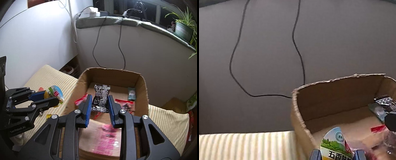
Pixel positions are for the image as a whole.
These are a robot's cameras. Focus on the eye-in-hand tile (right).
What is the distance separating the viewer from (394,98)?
0.253 metres

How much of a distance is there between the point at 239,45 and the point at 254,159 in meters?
0.336

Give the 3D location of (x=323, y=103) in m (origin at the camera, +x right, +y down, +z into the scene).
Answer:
(0.037, 0.034, 0.252)

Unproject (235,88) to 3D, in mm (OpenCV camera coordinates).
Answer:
(-193, 19, 529)

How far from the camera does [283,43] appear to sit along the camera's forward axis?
0.478 m

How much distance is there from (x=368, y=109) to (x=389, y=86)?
53 mm

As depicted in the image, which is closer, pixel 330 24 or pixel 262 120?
pixel 330 24

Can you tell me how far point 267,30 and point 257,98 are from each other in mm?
222

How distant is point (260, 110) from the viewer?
0.592 m

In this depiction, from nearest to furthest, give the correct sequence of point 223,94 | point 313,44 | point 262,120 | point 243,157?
point 243,157 < point 313,44 < point 223,94 < point 262,120

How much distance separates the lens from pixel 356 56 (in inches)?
20.67

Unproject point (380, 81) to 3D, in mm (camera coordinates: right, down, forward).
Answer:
(134, -1, 270)

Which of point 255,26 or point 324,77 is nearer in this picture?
point 255,26

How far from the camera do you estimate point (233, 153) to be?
206 millimetres

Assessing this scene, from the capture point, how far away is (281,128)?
2.137 feet

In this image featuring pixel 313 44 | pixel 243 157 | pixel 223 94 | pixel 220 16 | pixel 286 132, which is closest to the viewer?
pixel 243 157

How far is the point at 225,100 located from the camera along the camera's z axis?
0.552 meters

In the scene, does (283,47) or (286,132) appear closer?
(286,132)

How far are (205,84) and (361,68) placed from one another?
50.6 centimetres

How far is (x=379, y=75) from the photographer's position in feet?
0.860

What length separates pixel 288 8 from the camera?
42.8cm

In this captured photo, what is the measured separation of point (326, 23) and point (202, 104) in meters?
0.479

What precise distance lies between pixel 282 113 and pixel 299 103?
0.393 m
